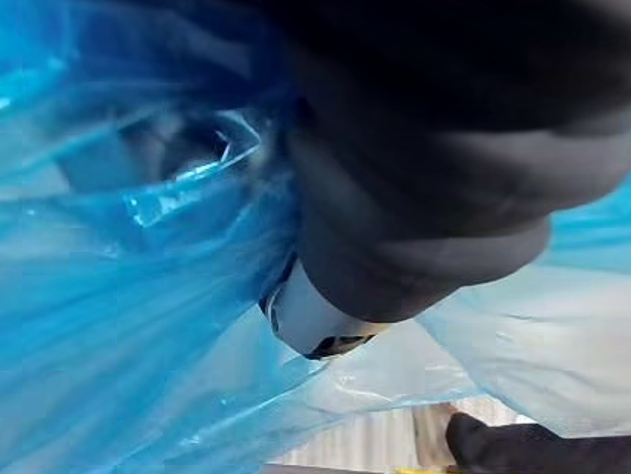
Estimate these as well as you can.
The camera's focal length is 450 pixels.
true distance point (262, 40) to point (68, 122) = 45 mm
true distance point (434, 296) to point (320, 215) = 31 mm
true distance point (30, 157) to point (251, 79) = 52 mm
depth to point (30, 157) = 101 mm
